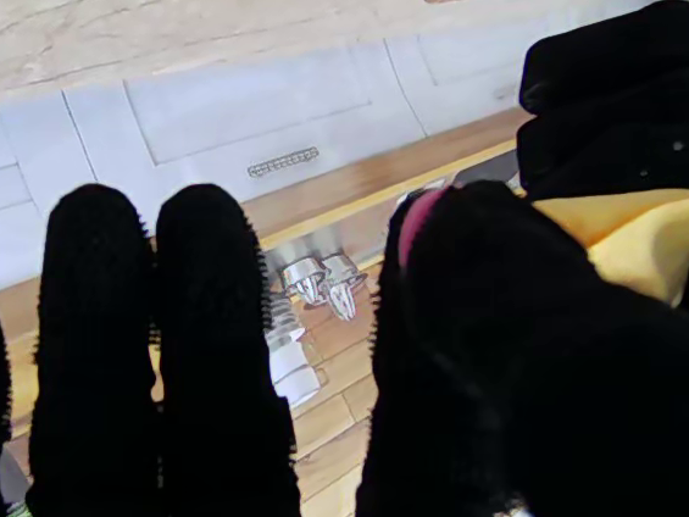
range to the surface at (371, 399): 0.558 m
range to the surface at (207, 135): 0.525 m
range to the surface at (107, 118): 0.468 m
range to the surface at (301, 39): 0.536 m
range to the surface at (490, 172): 0.747 m
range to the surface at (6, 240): 0.403 m
